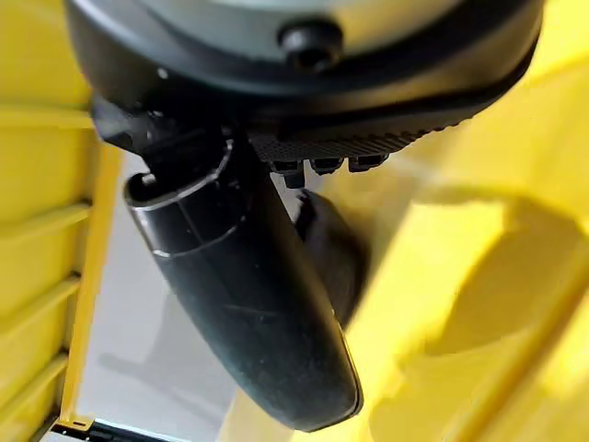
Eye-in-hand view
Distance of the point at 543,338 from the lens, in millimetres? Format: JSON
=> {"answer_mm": 100}
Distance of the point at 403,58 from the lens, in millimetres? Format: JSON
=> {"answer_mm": 45}
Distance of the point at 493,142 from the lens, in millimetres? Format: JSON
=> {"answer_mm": 136}
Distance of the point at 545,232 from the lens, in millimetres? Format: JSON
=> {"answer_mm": 107}
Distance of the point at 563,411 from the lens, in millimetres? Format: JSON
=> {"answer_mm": 89}
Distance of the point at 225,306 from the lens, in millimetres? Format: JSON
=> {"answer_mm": 67}
